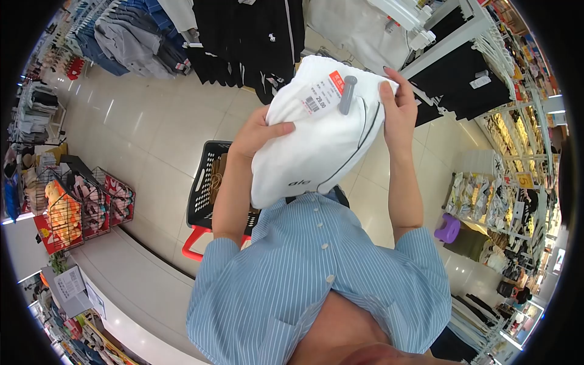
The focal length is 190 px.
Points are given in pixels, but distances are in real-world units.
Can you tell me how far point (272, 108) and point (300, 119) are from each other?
0.045 metres

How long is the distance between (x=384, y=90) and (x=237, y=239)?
41.1 centimetres

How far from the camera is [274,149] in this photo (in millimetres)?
303

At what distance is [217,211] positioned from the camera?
0.364m

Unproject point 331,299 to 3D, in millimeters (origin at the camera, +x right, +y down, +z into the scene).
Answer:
(49, 135, 180)

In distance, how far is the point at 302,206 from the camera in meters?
0.493

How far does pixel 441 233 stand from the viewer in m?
1.524

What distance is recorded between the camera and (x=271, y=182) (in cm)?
35.4

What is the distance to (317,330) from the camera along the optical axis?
0.468ft

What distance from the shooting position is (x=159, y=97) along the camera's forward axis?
1280mm

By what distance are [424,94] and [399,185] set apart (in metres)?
0.526

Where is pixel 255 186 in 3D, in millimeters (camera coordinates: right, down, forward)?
(-65, 8, 362)

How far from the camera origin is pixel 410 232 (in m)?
0.328

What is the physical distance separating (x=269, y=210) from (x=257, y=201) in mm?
164

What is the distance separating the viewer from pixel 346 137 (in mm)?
279

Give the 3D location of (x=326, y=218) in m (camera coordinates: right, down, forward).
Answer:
(0.079, 0.077, 0.388)

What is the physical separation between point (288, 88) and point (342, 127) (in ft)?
0.327

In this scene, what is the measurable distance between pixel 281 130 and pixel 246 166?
99 mm
